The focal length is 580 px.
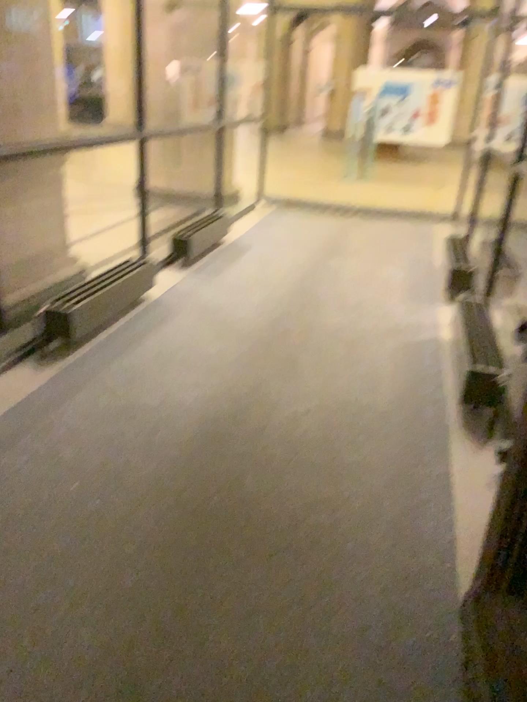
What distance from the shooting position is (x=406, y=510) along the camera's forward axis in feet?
7.79

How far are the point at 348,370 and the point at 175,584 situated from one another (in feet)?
6.27

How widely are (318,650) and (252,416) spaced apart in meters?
1.36

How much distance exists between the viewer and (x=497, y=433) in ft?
9.56

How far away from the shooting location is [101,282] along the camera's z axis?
13.0 feet

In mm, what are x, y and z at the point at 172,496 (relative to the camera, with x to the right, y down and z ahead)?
(-364, 623, 2367)

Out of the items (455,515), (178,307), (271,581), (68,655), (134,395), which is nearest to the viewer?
(68,655)

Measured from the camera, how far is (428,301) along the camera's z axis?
4.80 metres

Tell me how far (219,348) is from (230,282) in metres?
1.34

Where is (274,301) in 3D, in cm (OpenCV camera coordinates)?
(10, -33, 459)

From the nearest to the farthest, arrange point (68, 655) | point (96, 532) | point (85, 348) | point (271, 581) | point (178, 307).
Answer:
point (68, 655)
point (271, 581)
point (96, 532)
point (85, 348)
point (178, 307)

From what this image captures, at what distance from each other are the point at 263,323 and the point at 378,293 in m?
1.26

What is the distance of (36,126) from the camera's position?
377 cm

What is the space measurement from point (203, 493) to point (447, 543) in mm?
977

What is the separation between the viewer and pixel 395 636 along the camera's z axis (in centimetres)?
181

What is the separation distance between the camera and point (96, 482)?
2.40 m

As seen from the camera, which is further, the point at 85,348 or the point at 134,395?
the point at 85,348

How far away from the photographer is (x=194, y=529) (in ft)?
7.21

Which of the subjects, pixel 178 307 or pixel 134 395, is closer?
pixel 134 395

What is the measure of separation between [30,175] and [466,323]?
3013 mm

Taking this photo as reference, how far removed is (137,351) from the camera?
3.61 meters

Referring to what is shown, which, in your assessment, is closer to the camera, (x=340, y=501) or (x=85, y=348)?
(x=340, y=501)

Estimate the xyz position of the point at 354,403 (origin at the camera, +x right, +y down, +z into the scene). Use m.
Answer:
(0.50, 0.33, 3.17)
